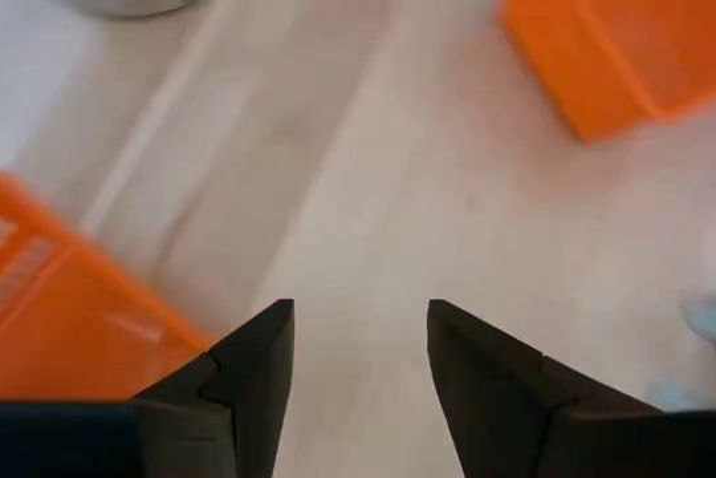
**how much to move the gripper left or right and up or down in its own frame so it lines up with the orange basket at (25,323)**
Go 14.6 cm left and 4.6 cm down.

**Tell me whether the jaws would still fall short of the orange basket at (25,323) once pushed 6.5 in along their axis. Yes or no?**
No.

